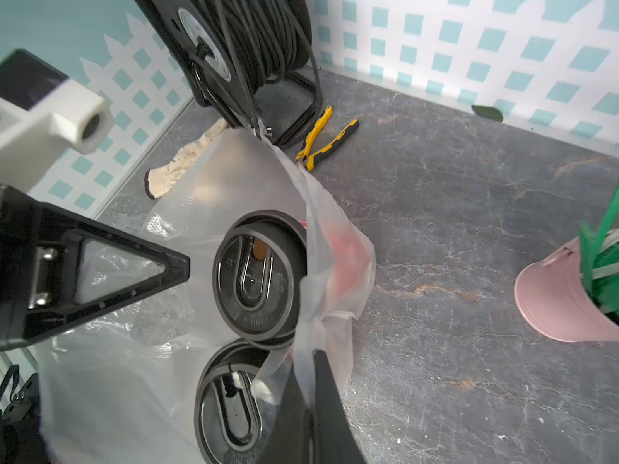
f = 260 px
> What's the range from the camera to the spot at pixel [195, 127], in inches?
22.2
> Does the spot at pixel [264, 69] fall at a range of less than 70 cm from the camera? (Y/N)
Y.
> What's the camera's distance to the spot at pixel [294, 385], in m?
0.077
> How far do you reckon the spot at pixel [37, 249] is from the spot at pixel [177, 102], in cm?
64.2
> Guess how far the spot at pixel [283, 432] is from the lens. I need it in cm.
6.3
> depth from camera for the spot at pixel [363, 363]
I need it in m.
0.350
